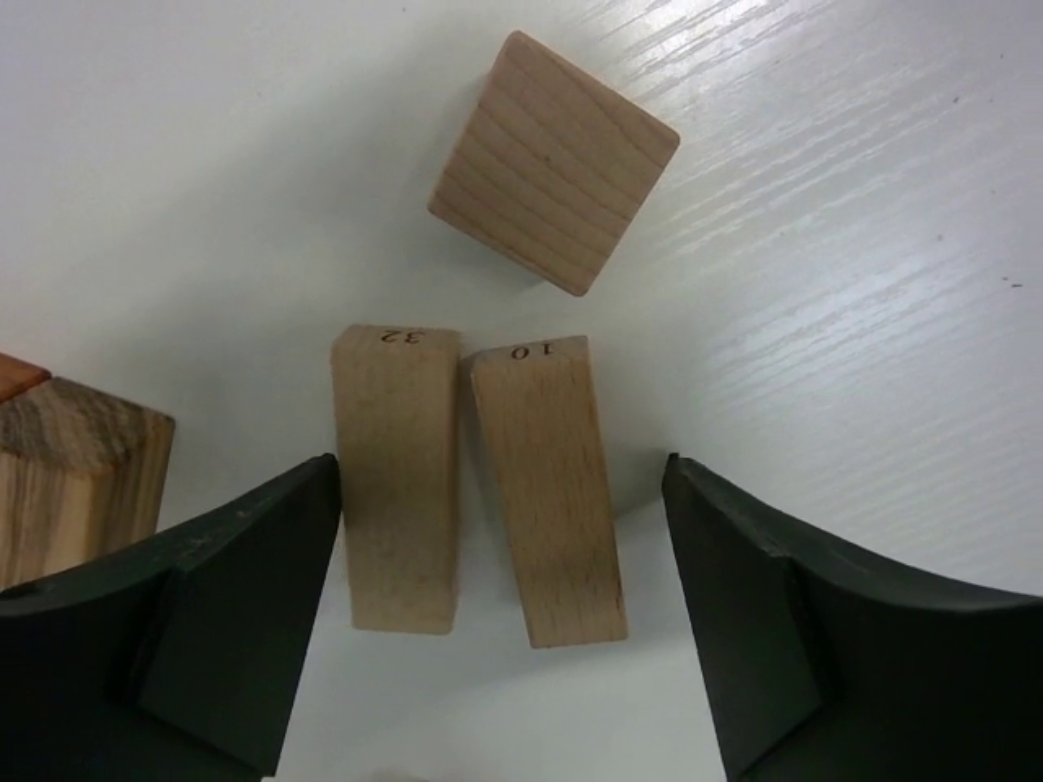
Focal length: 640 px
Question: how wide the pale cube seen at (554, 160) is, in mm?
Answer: Roughly 30 mm.

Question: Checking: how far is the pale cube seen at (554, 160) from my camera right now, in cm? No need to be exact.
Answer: Estimated at 10 cm.

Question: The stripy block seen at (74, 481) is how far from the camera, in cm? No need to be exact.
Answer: Looks like 13 cm.

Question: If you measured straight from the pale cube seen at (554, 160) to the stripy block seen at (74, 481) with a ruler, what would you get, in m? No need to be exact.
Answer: Approximately 0.11 m.

